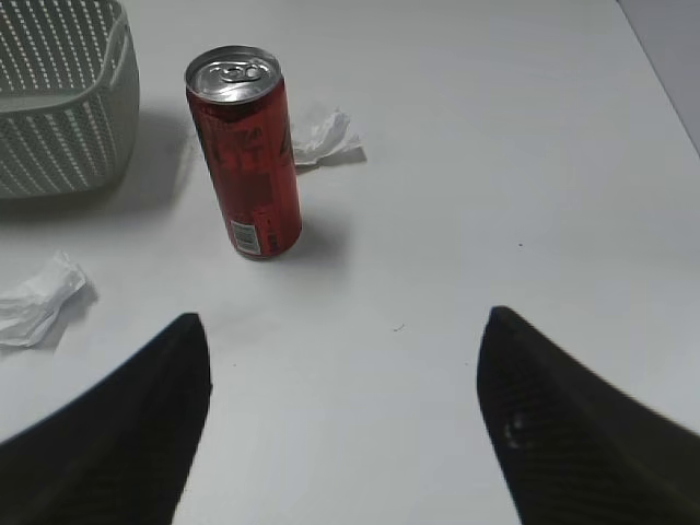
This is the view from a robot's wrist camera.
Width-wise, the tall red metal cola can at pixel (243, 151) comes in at 5.3 centimetres.
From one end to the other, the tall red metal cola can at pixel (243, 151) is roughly 14.8 centimetres.
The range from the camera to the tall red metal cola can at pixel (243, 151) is 31.3 centimetres.
